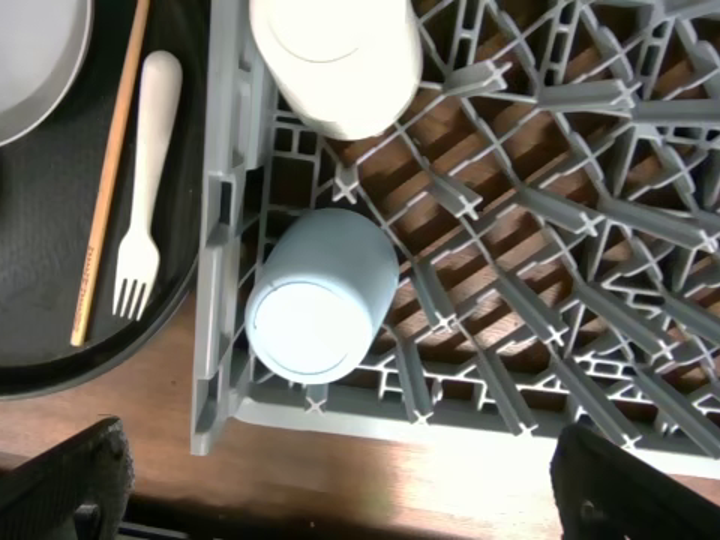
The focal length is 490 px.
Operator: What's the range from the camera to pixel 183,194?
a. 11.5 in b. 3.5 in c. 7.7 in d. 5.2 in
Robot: a
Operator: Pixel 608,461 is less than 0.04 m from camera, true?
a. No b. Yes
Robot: a
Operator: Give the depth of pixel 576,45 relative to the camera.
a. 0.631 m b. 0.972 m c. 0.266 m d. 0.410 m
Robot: c
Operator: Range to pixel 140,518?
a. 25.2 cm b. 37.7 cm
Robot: b
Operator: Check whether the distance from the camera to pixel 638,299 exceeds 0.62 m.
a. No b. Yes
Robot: a
